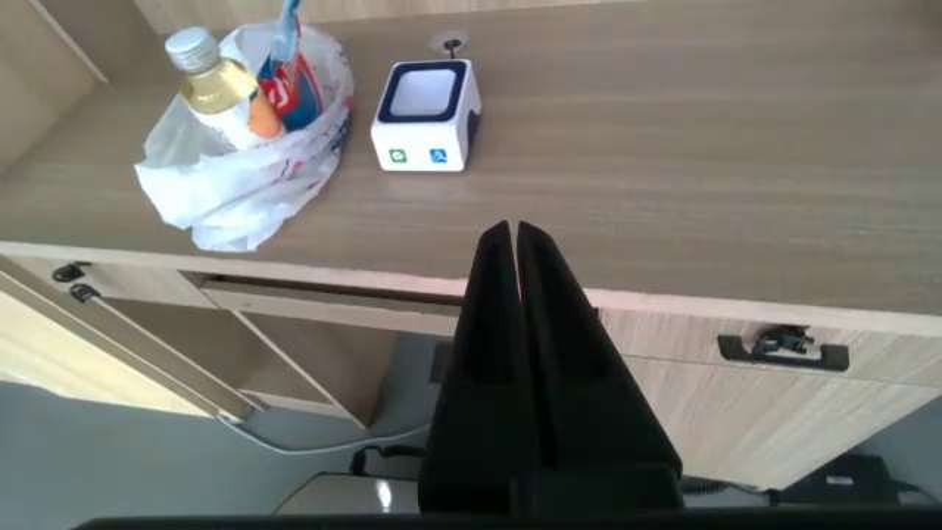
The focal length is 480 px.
> Judging by the image, how wide do you think the bottle at pixel (230, 105) is?
2.4 in
